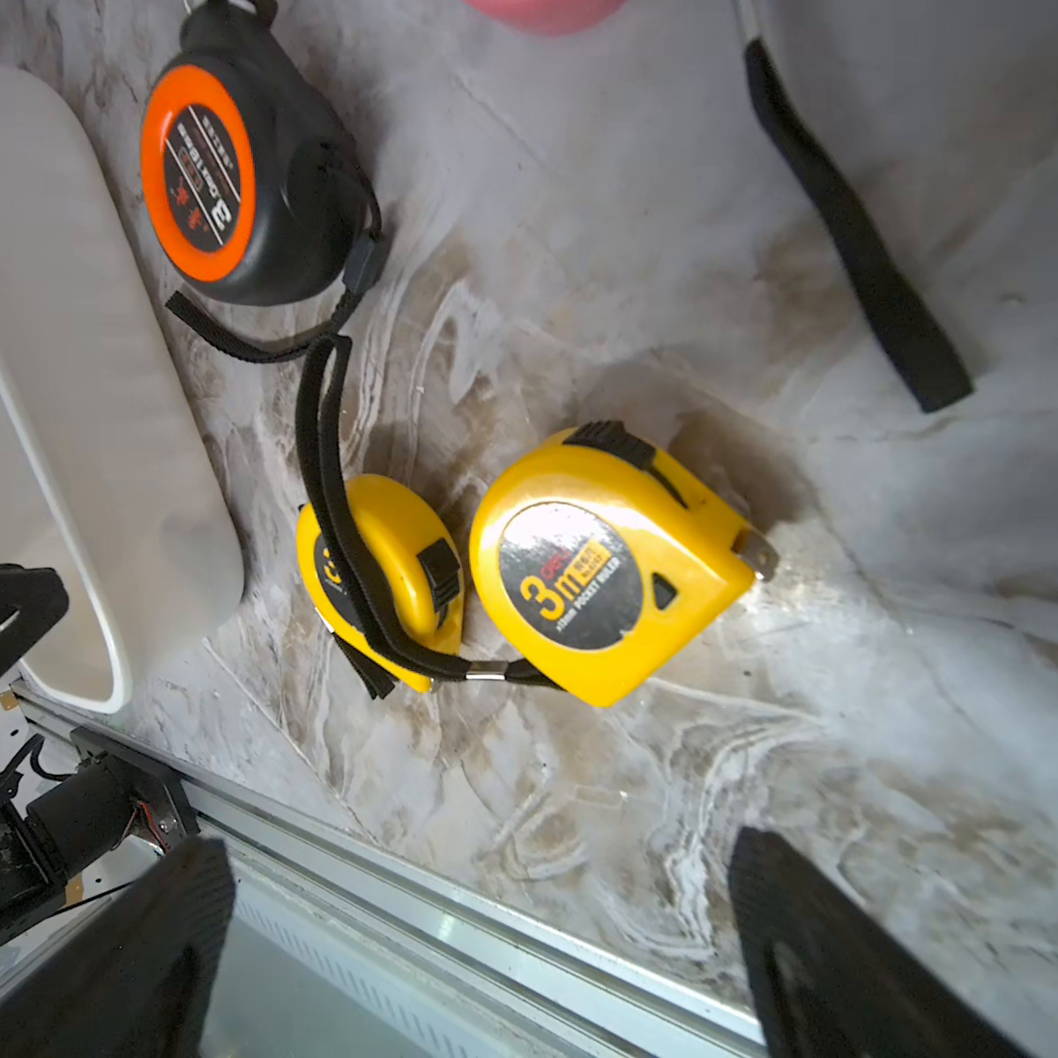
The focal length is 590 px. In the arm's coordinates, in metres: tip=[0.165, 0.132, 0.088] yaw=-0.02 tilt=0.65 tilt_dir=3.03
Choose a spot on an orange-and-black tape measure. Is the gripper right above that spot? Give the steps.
Orange-and-black tape measure: pixel (236, 175)
Going straight down, the gripper lands at: (631, 683)
Offset right in the image ≈ -0.104 m
Offset up in the image ≈ 0.099 m
Image right, in the arm's axes = (cos(yaw), sin(yaw)) = (cos(-0.02), sin(-0.02)) = (1.000, -0.020)
Image up, in the arm's axes = (-sin(yaw), cos(yaw)) = (0.020, 1.000)
Move = offset right × image right + offset up × image up = -0.104 × (1.000, -0.020) + 0.099 × (0.020, 1.000) = (-0.102, 0.101) m
Goal = tip + move = (0.165, 0.132) + (-0.102, 0.101) = (0.063, 0.233) m
Length of the move = √((-0.102)² + 0.101²) = 0.144 m
Lined up (within 0.02 m)? 0.144 ≥ 0.02, so no
